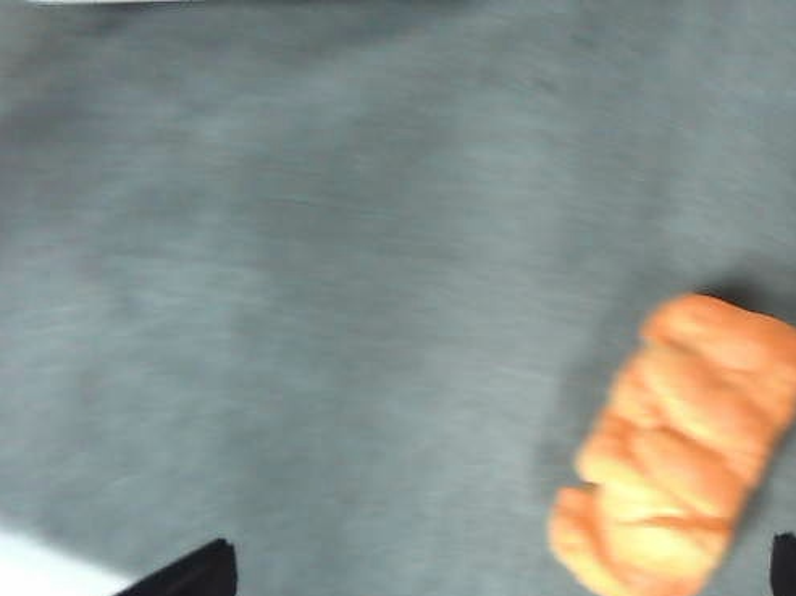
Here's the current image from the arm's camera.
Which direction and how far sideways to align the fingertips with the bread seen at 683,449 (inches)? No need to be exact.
Best guess: 2 in right.

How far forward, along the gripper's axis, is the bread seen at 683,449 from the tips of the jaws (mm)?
104 mm from the fingertips.

